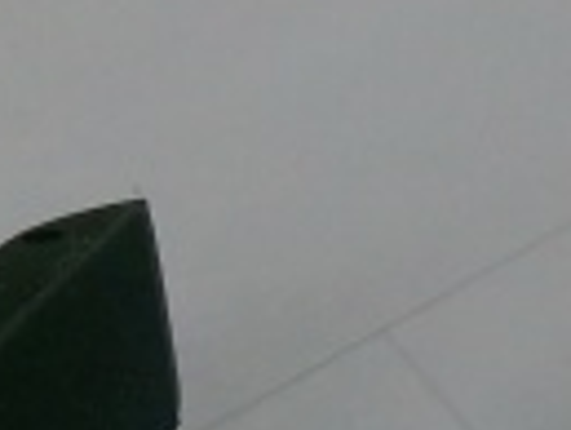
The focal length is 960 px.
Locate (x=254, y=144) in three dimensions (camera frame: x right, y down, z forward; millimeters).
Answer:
(-7, -18, 271)

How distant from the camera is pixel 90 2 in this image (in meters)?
0.319

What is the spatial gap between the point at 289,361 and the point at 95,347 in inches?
5.36

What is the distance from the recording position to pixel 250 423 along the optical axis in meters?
0.211

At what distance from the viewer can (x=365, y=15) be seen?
12.13 inches

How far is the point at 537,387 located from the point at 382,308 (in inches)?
1.65

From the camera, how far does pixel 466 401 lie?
0.209 metres

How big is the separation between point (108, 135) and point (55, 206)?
0.090ft

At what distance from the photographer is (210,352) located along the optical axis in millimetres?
224

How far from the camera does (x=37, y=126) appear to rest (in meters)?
0.281

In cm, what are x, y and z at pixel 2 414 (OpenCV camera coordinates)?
(-2.0, 1.5, 7.5)

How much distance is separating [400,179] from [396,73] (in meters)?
0.044

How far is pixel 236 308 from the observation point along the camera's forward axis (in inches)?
9.16

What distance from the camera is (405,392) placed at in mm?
213

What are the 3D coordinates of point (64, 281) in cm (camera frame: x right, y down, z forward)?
(-1.7, 0.6, 8.4)

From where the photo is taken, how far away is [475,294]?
0.755 ft
